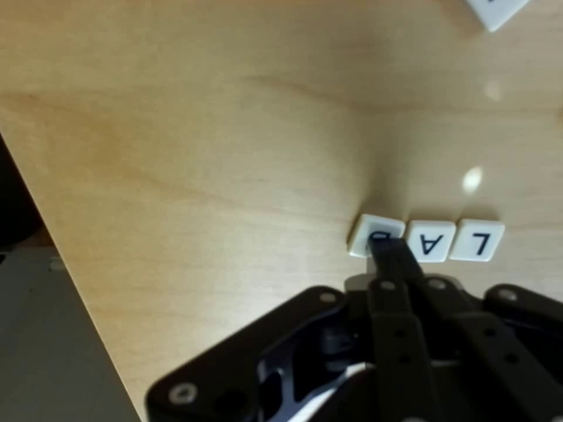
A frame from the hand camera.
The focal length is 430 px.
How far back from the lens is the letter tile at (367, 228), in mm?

166 mm

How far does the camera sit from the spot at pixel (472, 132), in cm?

14.6 cm

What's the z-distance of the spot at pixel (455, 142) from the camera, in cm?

14.8 cm

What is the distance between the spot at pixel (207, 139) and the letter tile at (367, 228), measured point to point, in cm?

6.9 cm

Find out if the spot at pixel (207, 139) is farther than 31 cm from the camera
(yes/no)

No

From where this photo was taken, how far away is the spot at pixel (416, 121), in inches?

5.6 in

